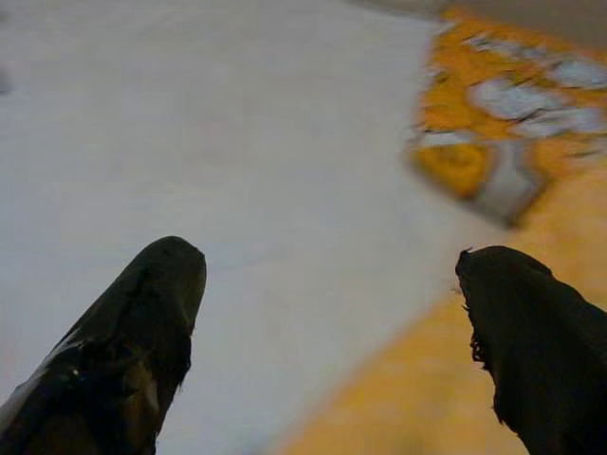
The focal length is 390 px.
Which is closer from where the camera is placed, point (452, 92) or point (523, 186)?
point (523, 186)

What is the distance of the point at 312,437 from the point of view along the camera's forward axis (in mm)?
177

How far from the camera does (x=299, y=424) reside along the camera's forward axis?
0.196m

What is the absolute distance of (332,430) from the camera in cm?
17.9

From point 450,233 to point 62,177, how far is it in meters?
0.335

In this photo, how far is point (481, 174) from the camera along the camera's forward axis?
34.6 cm

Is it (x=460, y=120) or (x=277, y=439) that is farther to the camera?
(x=460, y=120)

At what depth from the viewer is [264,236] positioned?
0.988 feet

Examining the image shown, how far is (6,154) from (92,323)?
14.35 inches

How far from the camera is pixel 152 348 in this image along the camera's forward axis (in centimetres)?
6.7

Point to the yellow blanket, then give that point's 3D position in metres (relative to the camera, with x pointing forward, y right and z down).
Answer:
(427, 389), at (0.197, 0.062, 0.085)

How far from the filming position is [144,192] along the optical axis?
12.65 inches

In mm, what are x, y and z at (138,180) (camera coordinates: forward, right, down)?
(332, -146, -38)

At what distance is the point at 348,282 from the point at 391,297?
0.104 feet

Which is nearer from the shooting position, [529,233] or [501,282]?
[501,282]

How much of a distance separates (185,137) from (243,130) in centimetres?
6.2

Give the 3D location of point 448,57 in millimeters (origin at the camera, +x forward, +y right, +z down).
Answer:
(657, 243, -288)

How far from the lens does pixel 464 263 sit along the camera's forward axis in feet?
0.342
